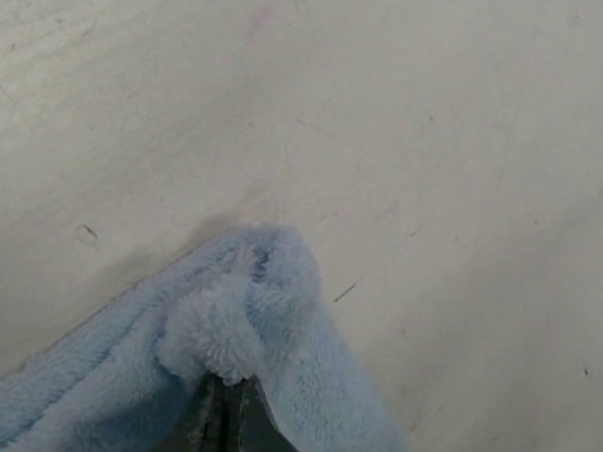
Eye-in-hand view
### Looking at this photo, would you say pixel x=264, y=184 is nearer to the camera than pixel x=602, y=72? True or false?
true

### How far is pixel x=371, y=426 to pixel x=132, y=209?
10.0 cm

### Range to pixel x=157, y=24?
15.7 cm

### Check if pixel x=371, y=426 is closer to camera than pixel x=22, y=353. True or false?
false

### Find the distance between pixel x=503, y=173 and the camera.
23.3 cm

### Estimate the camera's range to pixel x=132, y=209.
15.4 cm

